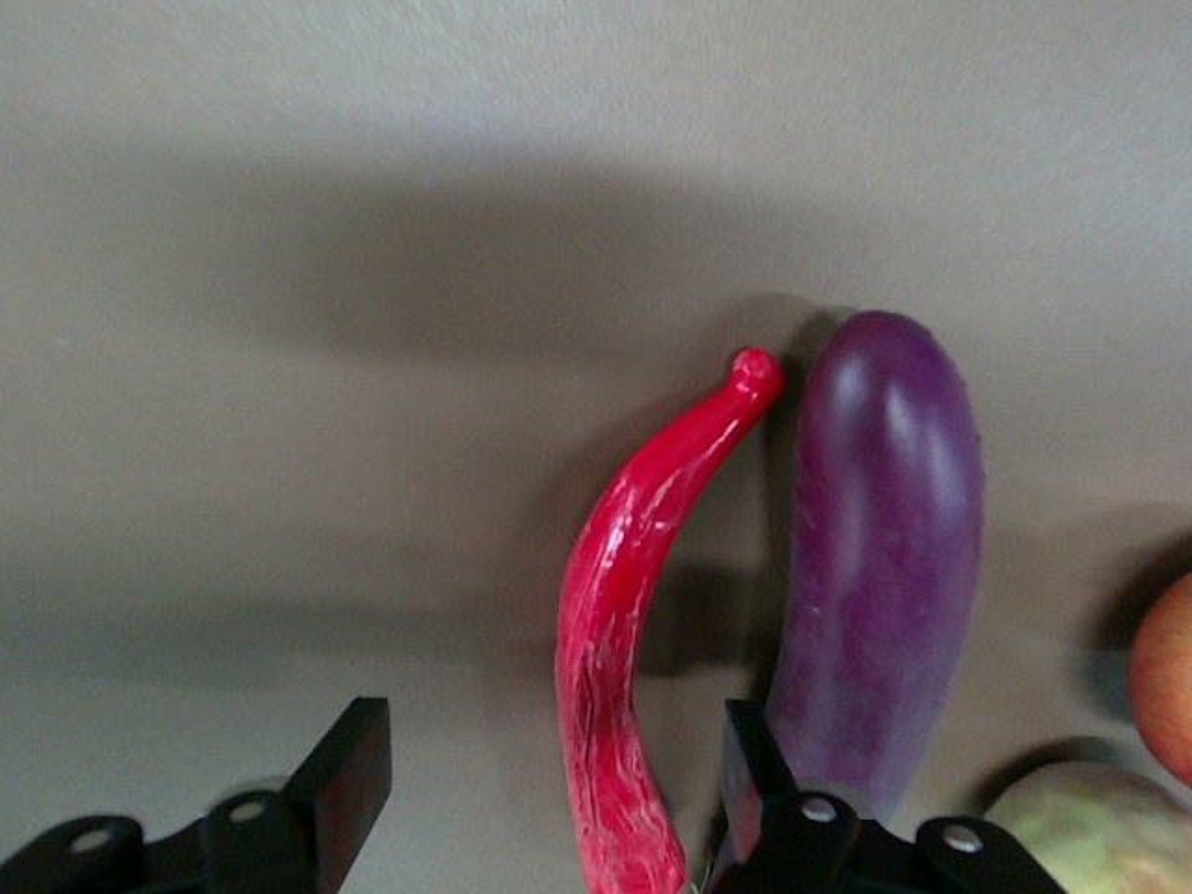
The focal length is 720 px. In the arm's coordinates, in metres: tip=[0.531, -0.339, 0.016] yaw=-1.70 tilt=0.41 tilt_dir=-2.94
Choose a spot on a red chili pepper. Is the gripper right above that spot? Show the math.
Red chili pepper: at (634, 632)
Spot straight below the gripper: (553, 704)
Offset right in the image ≈ 0.019 m
Offset up in the image ≈ 0.019 m
Image right, in the arm's axes = (cos(yaw), sin(yaw)) = (cos(-1.70), sin(-1.70)) = (-0.129, -0.992)
Image up, in the arm's axes = (-sin(yaw), cos(yaw)) = (0.992, -0.129)
Move = offset right × image right + offset up × image up = 0.019 × (-0.129, -0.992) + 0.019 × (0.992, -0.129) = (0.016, -0.021) m
New position = tip + move = (0.531, -0.339) + (0.016, -0.021) = (0.547, -0.360) m
Length of the move = √(0.016² + (-0.021)²) = 0.026 m
Lined up (within 0.02 m)? 0.026 ≥ 0.02, so no
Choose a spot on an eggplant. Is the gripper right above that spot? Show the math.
Eggplant: at (885, 557)
Spot straight below the gripper: (553, 704)
Offset right in the image ≈ 0.070 m
Offset up in the image ≈ 0.041 m
Image right, in the arm's axes = (cos(yaw), sin(yaw)) = (cos(-1.70), sin(-1.70)) = (-0.129, -0.992)
Image up, in the arm's axes = (-sin(yaw), cos(yaw)) = (0.992, -0.129)
Move = offset right × image right + offset up × image up = 0.070 × (-0.129, -0.992) + 0.041 × (0.992, -0.129) = (0.032, -0.075) m
New position = tip + move = (0.531, -0.339) + (0.032, -0.075) = (0.563, -0.414) m
Length of the move = √(0.032² + (-0.075)²) = 0.082 m
Lined up (within 0.02 m)? 0.082 ≥ 0.02, so no
